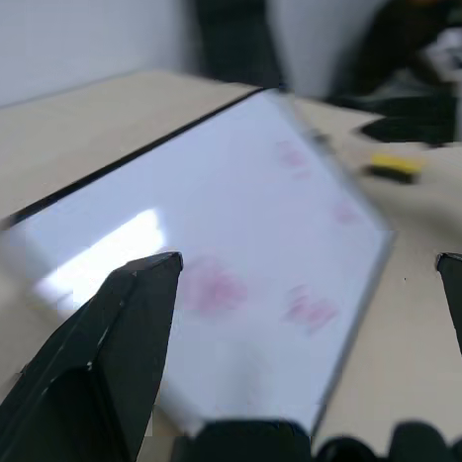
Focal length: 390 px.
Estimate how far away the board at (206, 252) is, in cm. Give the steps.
Actual span ≈ 16.8 cm
Edge pixels: (124, 160), (331, 390)
Apparent span = √((331 - 124)² + (390 - 160)²) = 309 px
Distance from the camera = focal length · actual span / apparent span = 390 · 16.8 / 309 = 21.2 cm
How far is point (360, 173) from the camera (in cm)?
47.1
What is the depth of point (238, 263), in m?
0.218
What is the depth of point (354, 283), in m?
0.280
